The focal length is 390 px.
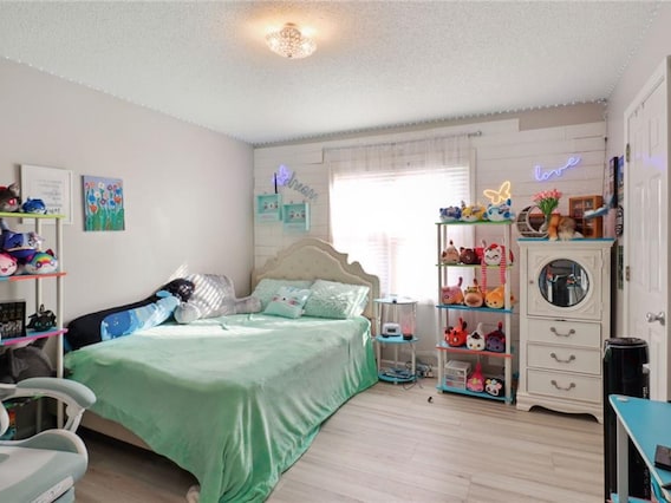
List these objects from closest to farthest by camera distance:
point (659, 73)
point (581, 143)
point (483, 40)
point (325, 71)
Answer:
point (659, 73) < point (483, 40) < point (325, 71) < point (581, 143)

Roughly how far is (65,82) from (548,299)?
390cm

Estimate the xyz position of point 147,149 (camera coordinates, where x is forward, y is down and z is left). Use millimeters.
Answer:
(3384, -886, 1632)

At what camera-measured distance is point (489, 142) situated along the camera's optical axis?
355cm

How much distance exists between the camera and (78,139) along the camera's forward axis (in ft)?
9.42

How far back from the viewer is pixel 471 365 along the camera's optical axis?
3599 millimetres

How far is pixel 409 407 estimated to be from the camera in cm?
309

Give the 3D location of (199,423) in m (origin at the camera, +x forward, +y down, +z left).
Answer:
(1.94, 0.86, 0.68)

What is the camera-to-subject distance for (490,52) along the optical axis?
7.77 feet

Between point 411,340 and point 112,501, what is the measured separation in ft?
8.04

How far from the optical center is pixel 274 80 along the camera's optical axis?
279 centimetres

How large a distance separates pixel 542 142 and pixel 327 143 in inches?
82.8

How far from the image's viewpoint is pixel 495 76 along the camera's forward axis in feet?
8.92

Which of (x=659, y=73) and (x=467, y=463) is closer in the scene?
(x=659, y=73)

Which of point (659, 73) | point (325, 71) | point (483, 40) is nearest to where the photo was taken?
point (659, 73)

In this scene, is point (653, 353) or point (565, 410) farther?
point (565, 410)

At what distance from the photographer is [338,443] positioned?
2.56 m

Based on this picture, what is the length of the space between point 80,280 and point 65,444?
58.7 inches

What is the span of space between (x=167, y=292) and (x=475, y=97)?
310cm

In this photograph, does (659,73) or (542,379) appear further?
(542,379)

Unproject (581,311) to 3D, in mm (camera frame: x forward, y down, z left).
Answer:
(2873, 445, -1841)

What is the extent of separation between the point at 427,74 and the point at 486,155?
1204mm

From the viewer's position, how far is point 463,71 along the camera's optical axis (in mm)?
2635
